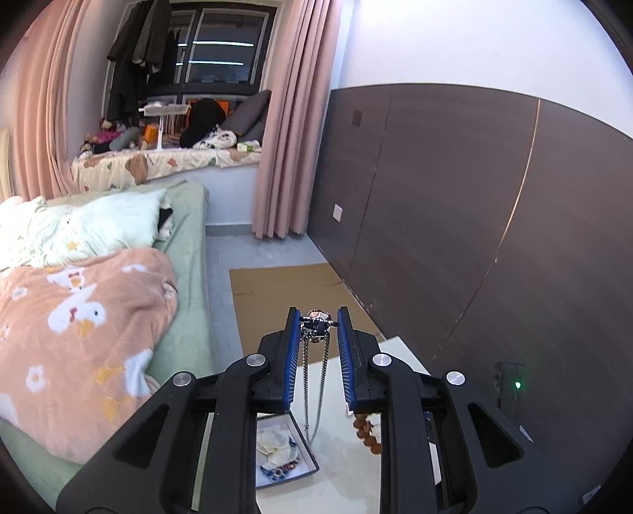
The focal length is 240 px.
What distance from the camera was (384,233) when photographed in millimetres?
1166

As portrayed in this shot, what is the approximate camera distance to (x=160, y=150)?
1341 mm

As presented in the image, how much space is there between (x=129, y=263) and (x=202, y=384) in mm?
658

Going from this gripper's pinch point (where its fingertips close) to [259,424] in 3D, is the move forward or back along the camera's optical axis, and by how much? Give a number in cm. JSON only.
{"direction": "forward", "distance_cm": 18.5}

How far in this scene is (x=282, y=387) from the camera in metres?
0.067

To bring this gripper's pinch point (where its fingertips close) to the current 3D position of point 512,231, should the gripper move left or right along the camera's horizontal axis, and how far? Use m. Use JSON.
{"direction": "right", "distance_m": 0.609}

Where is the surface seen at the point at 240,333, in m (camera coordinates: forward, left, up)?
(1.063, 0.360, -0.376)

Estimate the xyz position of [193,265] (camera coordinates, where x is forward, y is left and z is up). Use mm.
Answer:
(719, 402, -41)

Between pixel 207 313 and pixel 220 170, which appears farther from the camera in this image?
pixel 220 170

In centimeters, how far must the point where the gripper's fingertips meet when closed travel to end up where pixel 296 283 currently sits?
135.3

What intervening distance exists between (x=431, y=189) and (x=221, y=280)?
1217 millimetres

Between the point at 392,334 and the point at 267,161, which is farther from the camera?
the point at 267,161

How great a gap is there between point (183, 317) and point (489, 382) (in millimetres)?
999

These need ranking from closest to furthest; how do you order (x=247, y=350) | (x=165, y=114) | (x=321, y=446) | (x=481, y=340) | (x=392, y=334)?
(x=321, y=446) < (x=481, y=340) < (x=247, y=350) < (x=392, y=334) < (x=165, y=114)

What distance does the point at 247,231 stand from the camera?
6.152ft

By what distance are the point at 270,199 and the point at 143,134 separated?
1141 millimetres

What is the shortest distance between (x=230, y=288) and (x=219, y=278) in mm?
117

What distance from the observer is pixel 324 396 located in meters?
0.420

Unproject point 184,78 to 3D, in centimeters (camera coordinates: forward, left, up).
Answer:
(172.1, 135.4, 178.4)

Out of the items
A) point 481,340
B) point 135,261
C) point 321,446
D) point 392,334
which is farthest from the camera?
point 392,334

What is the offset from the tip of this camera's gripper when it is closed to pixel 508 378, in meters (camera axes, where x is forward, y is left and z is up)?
(0.025, -0.186, -0.087)

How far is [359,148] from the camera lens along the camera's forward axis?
129.8 centimetres

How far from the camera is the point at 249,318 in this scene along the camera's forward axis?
1.156 m

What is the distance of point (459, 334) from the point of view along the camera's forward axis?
767 millimetres

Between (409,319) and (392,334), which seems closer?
(409,319)

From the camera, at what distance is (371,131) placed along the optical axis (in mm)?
1186

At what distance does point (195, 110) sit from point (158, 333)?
5.916 ft
